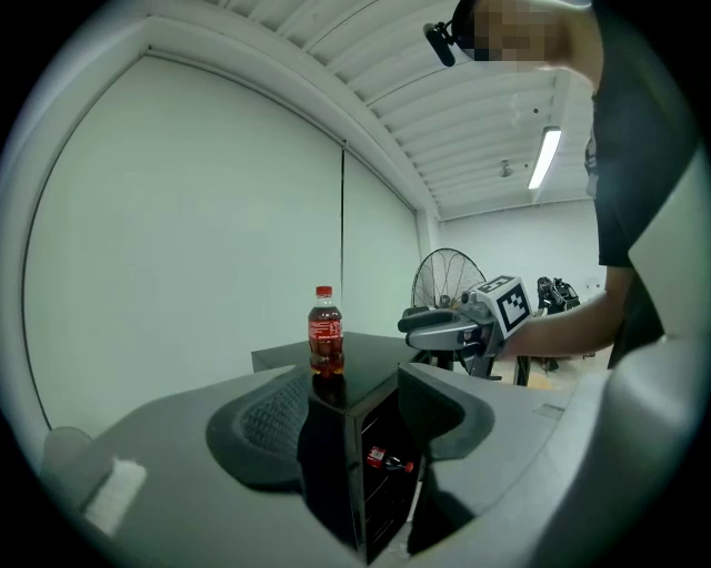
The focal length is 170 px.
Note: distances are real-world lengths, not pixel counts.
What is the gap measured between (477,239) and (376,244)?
260.2cm

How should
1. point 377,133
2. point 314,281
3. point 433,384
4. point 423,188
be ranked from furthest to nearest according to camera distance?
point 423,188
point 377,133
point 314,281
point 433,384

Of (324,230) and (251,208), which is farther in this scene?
(324,230)

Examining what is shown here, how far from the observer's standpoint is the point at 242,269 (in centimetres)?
67.7

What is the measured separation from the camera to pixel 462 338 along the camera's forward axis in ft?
0.657

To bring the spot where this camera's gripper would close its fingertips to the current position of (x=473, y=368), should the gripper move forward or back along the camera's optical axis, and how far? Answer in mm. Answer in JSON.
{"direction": "forward", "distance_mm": 107}

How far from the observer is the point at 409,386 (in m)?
0.081

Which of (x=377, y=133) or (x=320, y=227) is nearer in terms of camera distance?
(x=320, y=227)

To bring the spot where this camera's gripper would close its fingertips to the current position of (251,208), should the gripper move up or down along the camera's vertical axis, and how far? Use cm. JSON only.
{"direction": "up", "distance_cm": 42.6}

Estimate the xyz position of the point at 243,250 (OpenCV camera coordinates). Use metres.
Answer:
(-0.514, -0.154, 0.683)

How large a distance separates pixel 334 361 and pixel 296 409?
204mm

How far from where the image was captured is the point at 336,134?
115.3 centimetres

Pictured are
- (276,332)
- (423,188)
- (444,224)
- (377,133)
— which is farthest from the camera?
(444,224)

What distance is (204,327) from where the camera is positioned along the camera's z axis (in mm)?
533

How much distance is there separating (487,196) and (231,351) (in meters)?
4.022

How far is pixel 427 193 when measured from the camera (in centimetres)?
247.3

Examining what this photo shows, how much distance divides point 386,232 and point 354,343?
58.92 inches

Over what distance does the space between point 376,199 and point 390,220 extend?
1.052 ft

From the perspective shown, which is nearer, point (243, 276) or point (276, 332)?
point (243, 276)

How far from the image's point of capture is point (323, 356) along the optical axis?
0.265 meters

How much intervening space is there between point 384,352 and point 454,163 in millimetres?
2634

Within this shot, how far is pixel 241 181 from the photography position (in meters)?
0.656

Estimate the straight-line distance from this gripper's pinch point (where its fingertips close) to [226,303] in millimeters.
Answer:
753

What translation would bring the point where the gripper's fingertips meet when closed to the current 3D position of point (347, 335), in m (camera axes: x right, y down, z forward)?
(-0.038, 0.137, 0.483)

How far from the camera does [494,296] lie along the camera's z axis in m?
0.187

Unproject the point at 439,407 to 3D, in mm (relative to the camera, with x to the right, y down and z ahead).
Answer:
(36, 54, 58)

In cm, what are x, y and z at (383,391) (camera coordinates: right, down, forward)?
(4.4, 16.6, 23.0)
